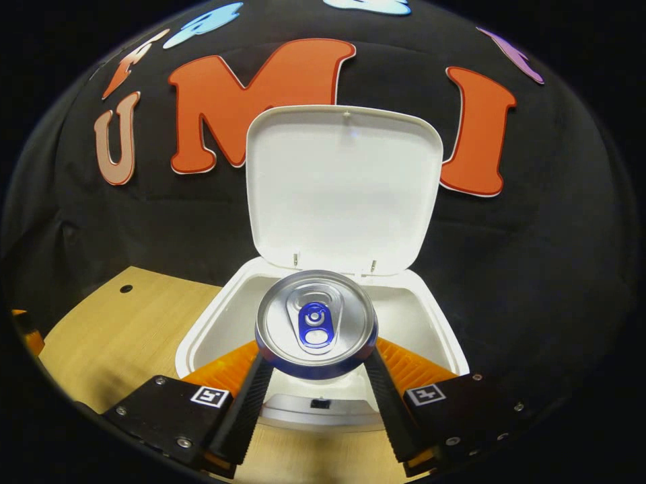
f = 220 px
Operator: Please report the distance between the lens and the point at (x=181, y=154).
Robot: 32.3 cm
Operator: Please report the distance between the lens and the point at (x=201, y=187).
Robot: 37.6 cm
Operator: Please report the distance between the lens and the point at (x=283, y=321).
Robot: 9.9 cm
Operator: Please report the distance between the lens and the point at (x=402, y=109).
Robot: 25.7 cm
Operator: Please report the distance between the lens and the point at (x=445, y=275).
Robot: 45.5 cm
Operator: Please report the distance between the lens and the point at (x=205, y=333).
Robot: 12.6 cm
